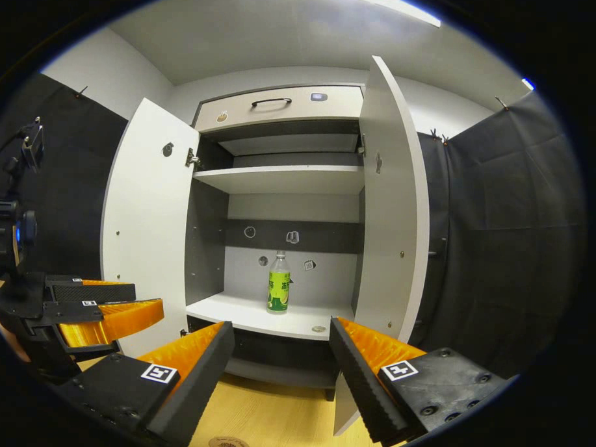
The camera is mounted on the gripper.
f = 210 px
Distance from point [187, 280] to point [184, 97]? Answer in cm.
213 centimeters
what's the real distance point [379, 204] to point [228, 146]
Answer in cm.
57 centimeters
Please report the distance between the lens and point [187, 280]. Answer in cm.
50 centimeters
